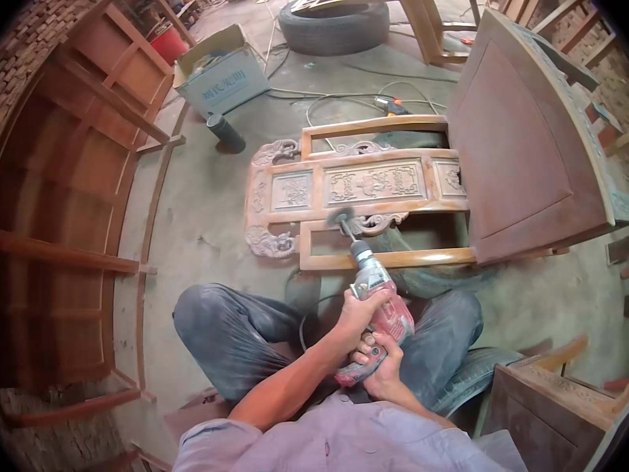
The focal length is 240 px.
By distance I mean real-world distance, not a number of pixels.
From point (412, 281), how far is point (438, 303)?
0.089 metres

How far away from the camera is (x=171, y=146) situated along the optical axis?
983 millimetres

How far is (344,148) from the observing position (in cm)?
63.4

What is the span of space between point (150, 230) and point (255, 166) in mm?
676

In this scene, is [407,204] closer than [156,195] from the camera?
Yes

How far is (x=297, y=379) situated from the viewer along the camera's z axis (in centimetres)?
33.3

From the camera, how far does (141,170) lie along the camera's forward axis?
1.039 m

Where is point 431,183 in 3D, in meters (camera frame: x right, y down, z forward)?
(0.292, -0.131, 0.543)

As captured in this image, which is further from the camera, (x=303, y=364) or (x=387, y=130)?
(x=387, y=130)

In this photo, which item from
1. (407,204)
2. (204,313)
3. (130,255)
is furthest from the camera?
(130,255)

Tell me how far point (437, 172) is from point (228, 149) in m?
0.809

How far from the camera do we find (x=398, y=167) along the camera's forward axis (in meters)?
0.578

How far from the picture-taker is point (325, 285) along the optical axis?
2.543ft

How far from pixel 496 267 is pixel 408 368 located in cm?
35.1

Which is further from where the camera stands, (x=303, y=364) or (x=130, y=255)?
(x=130, y=255)

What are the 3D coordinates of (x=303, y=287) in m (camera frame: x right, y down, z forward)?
(-0.034, 0.156, 0.731)

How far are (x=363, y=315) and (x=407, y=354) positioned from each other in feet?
0.485

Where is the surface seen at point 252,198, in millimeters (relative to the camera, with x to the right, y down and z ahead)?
(-174, -105, 663)

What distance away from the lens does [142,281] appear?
0.885 meters

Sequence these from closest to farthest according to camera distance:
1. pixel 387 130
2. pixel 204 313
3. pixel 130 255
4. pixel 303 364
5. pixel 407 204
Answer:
pixel 204 313 → pixel 303 364 → pixel 407 204 → pixel 387 130 → pixel 130 255

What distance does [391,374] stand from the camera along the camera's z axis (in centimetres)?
36.4

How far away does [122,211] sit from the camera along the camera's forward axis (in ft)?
3.315

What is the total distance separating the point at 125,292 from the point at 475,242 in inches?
55.84
